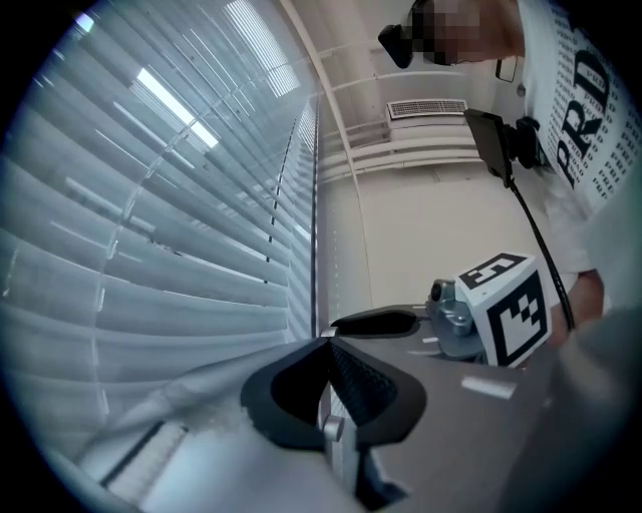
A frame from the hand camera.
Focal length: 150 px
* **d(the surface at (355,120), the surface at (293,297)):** 2.1 metres
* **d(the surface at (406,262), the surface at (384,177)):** 1.1 metres
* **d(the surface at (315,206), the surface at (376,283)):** 1.3 metres
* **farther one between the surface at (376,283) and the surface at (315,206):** The surface at (376,283)
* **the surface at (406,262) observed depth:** 1.3 metres
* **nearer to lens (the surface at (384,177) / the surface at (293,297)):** The surface at (293,297)
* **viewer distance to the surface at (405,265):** 1.3 metres
